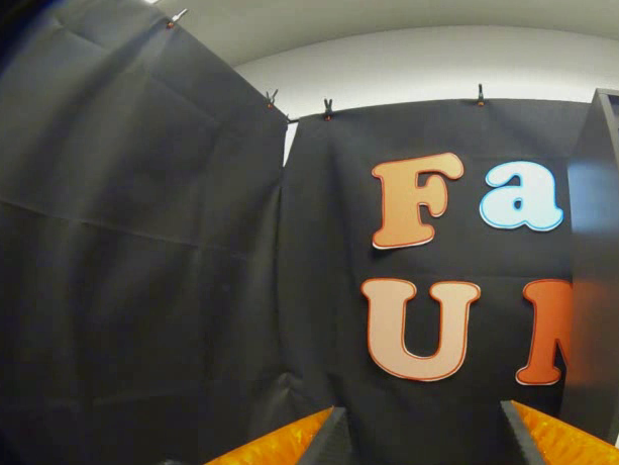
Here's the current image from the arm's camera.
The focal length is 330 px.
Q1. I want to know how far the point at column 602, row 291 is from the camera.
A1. ~0.328 metres

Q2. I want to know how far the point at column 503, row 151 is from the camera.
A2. ~0.779 metres

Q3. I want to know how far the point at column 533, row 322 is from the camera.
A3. ~0.588 metres

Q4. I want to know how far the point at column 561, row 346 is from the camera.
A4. ~0.529 metres

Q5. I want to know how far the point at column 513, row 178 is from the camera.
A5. ~0.738 metres

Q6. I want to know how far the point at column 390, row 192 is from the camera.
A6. ~0.909 metres

